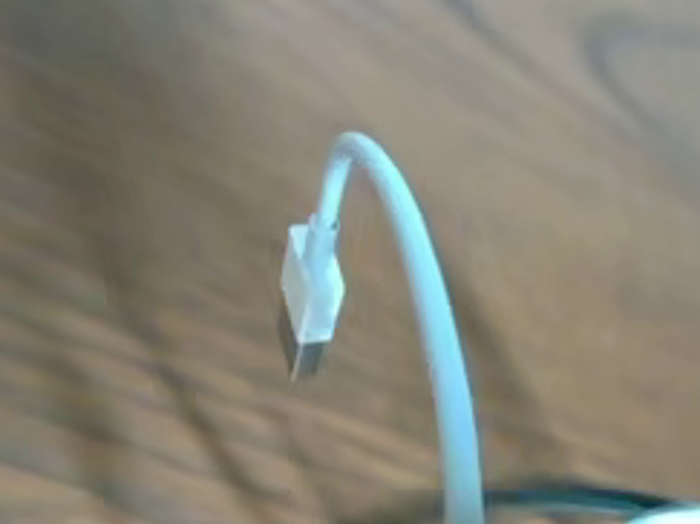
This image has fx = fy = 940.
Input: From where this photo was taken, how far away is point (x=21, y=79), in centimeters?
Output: About 29.6cm
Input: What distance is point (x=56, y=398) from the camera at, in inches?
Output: About 10.8in
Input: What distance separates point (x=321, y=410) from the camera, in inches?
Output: About 12.2in
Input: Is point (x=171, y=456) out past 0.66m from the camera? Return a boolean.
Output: False
